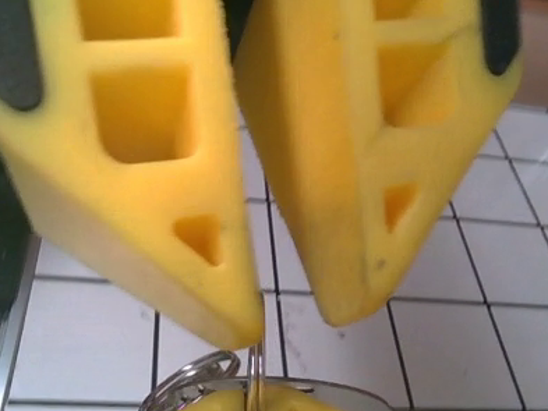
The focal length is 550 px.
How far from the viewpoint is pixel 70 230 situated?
0.066m

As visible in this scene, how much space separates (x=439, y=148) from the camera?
0.232 ft

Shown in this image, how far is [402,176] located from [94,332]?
380 millimetres

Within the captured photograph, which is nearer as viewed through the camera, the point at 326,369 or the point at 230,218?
the point at 230,218

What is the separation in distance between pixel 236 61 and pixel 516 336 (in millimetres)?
472

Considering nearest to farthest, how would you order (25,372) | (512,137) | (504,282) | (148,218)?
(148,218) < (25,372) < (504,282) < (512,137)

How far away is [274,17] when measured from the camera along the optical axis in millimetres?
88

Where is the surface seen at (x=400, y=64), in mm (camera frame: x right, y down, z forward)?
(16, -18, 72)

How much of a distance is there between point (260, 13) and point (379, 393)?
1.285ft

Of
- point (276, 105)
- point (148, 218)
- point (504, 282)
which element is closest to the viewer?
point (148, 218)

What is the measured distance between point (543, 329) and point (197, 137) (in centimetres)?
53.2

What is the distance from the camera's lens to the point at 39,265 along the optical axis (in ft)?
1.404

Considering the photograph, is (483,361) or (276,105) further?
(483,361)

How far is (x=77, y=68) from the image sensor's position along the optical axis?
5.6cm

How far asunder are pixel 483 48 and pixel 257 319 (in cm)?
4.5

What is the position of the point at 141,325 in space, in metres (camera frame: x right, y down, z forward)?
(-0.102, 0.092, 0.418)

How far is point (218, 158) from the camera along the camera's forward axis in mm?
61

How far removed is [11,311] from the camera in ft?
1.308

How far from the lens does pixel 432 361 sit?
0.462 metres

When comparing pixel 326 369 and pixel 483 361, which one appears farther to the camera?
pixel 483 361

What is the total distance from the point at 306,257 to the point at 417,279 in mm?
451

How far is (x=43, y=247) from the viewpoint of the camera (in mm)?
439

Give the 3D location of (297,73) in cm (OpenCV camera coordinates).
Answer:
(0.3, -1.9, 8.1)
